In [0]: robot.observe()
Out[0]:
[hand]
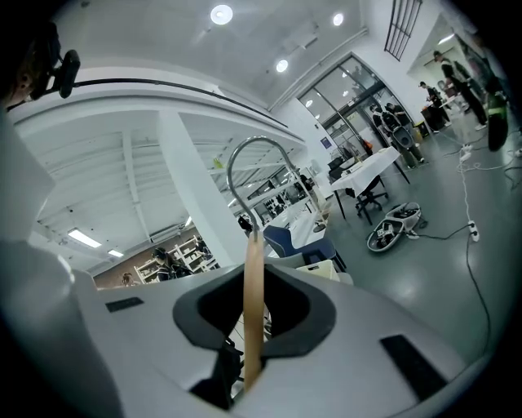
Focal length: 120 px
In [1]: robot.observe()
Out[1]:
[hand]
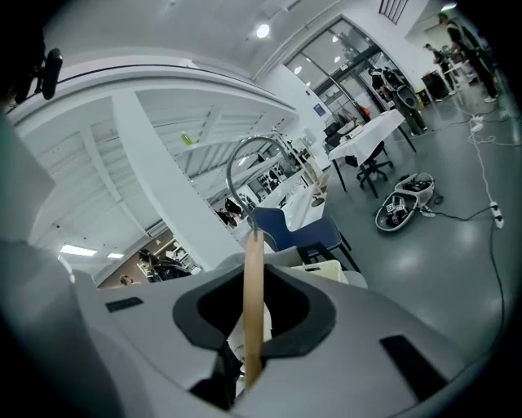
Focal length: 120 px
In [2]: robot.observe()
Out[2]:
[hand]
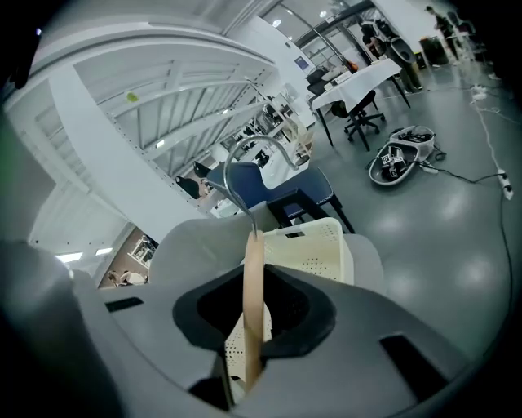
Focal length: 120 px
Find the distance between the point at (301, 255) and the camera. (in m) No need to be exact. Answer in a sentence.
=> The point at (301, 255) sits about 0.3 m away.
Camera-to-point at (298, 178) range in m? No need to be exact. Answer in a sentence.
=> The camera is 0.8 m from the point at (298, 178).
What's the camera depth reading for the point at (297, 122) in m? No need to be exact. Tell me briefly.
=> Roughly 3.8 m from the viewpoint.
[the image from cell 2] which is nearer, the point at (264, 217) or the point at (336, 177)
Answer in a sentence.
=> The point at (264, 217) is closer to the camera.
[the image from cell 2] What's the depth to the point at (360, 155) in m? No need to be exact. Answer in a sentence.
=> The point at (360, 155) sits about 1.1 m away.
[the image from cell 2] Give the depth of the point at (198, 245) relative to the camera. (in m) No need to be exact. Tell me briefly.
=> Estimated at 0.4 m.
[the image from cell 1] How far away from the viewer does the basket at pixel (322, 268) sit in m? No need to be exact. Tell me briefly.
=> Looks like 0.4 m.
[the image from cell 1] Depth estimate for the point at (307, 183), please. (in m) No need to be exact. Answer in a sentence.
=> It's 3.0 m away.
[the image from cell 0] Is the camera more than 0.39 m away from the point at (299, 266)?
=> yes
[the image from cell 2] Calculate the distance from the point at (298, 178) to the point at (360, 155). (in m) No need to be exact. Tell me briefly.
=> Straight line: 1.0 m.
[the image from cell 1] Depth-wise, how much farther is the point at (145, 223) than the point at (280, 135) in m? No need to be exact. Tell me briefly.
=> 1.3 m behind.
